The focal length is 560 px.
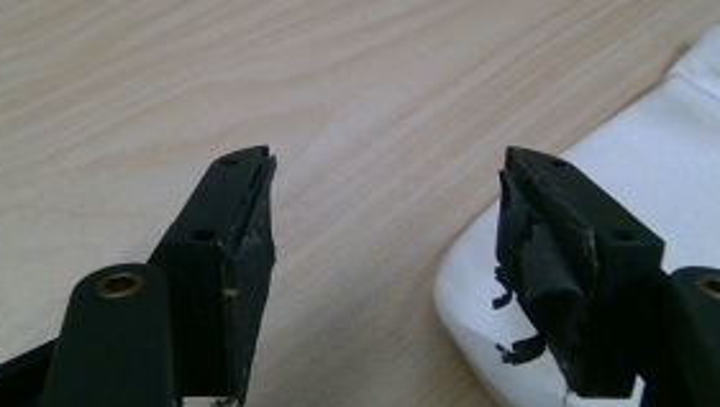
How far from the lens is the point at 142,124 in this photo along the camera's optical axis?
0.505 ft

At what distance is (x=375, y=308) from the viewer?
0.137 metres

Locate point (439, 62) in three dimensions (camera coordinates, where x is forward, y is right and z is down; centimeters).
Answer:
(17.9, 2.6, -4.6)

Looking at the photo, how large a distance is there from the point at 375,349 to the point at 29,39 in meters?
0.138

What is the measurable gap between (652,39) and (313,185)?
0.444 ft

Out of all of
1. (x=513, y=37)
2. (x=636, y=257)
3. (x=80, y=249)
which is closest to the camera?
(x=636, y=257)

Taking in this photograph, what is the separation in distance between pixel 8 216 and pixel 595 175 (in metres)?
0.158

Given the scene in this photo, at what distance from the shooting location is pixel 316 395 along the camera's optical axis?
0.415 feet

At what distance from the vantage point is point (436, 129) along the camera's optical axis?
0.165 m

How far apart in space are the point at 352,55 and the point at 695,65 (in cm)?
11.3

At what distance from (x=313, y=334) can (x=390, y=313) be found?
19mm

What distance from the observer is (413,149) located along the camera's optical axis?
0.528 feet

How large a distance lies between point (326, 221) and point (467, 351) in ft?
0.155

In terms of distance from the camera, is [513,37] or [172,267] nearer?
[172,267]

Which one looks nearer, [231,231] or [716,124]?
[231,231]

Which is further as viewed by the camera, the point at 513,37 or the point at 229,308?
the point at 513,37

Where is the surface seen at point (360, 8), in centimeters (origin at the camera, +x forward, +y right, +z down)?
(18.6, 0.0, -6.7)

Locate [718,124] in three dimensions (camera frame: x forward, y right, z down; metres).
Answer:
(0.173, 0.110, -0.025)

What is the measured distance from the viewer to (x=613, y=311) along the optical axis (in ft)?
0.226

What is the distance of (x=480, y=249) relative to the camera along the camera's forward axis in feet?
0.465

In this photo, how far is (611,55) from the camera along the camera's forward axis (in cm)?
19.0

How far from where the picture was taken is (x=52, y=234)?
13.6cm

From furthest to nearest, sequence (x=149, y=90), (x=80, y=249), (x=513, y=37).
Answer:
(x=513, y=37)
(x=149, y=90)
(x=80, y=249)
